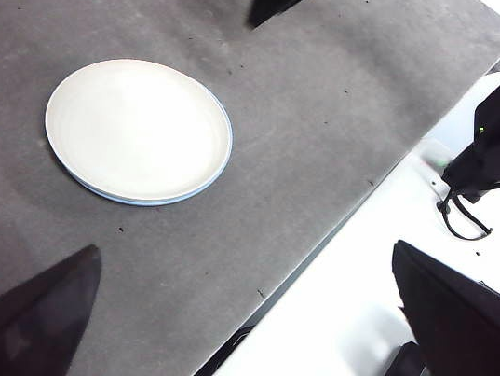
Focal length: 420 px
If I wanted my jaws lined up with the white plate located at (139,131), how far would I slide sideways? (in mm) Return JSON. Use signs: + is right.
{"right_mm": -131}
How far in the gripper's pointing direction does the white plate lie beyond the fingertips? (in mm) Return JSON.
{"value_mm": 375}
